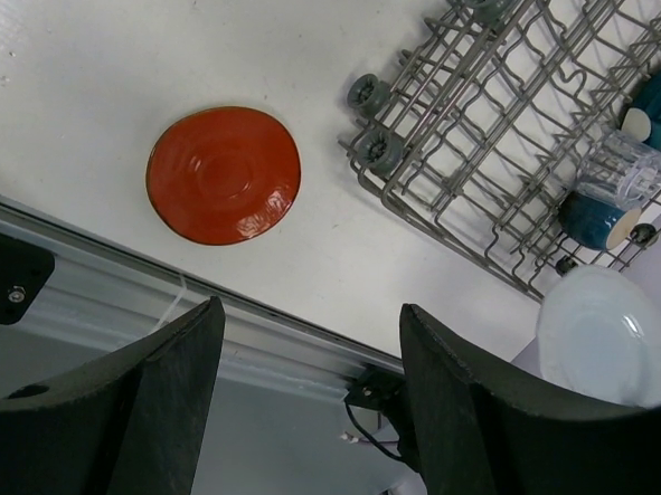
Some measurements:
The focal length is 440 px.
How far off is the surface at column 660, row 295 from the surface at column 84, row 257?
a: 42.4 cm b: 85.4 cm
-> b
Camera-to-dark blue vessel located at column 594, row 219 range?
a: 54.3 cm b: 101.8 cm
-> a
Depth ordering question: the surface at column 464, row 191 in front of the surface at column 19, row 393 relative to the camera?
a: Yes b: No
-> b
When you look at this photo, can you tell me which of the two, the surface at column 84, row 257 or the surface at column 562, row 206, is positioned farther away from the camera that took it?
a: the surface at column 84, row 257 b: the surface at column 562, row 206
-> b
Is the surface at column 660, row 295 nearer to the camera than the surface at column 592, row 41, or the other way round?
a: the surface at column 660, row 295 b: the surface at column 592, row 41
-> b
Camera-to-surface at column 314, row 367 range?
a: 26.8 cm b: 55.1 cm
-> b
